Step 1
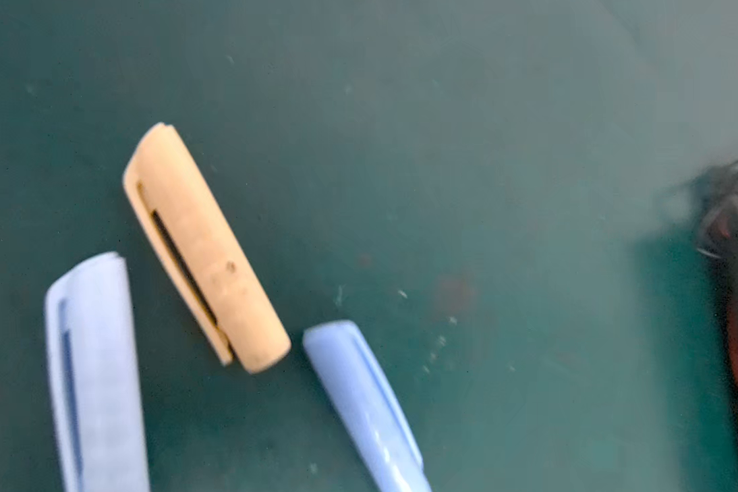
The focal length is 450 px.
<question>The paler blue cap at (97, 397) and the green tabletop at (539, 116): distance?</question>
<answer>7 inches</answer>
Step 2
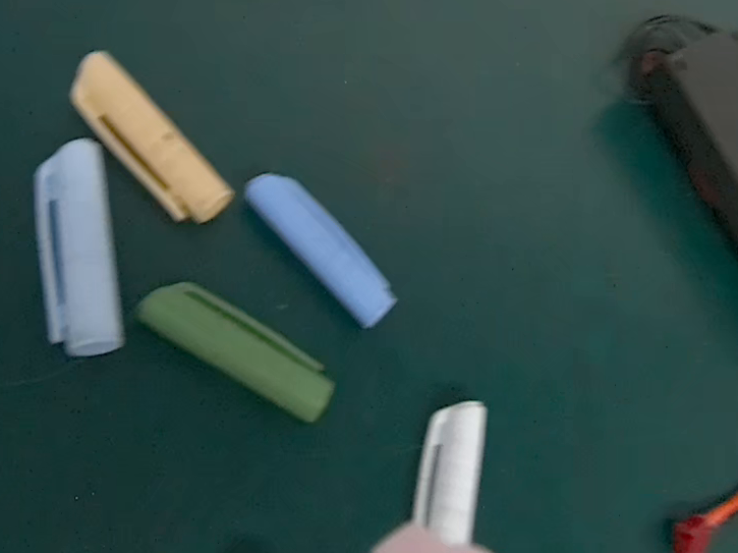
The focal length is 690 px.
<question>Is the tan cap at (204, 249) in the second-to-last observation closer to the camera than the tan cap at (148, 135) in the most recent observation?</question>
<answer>Yes</answer>
